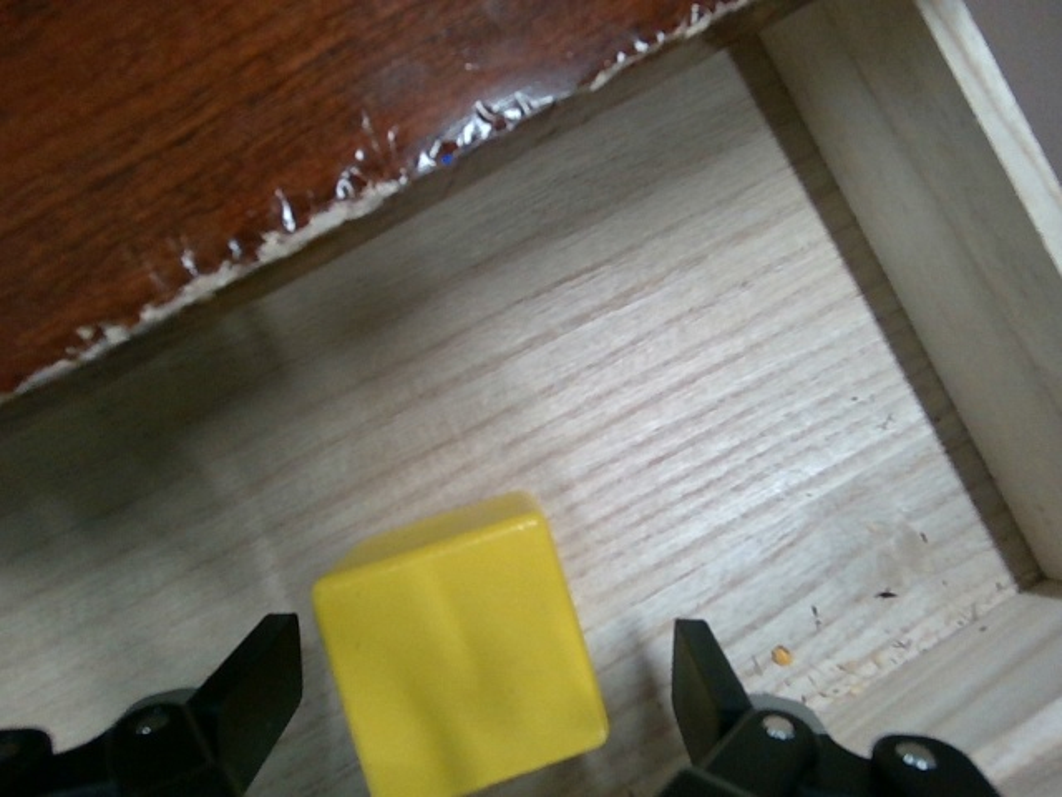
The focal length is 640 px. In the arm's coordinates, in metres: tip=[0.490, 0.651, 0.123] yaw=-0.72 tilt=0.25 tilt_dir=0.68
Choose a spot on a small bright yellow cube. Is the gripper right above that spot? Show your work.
Small bright yellow cube: pixel (448, 621)
Where the gripper would land: (492, 634)
Offset right in the picture: about -0.008 m
Offset up in the picture: about 0.012 m
Picture right, in the arm's axes = (cos(yaw), sin(yaw)) = (cos(-0.72), sin(-0.72)) = (0.752, -0.659)
Picture up, in the arm's axes = (-sin(yaw), cos(yaw)) = (0.659, 0.752)
Move = offset right * picture right + offset up * picture up = -0.008 * (0.752, -0.659) + 0.012 * (0.659, 0.752) = (0.002, 0.014) m
Goal = tip + move = (0.490, 0.651) + (0.002, 0.014) = (0.492, 0.665) m
Length of the move = sqrt(0.002^2 + 0.014^2) = 0.014 m
Lined up (within 0.02 m)? 0.014 < 0.02, so yes
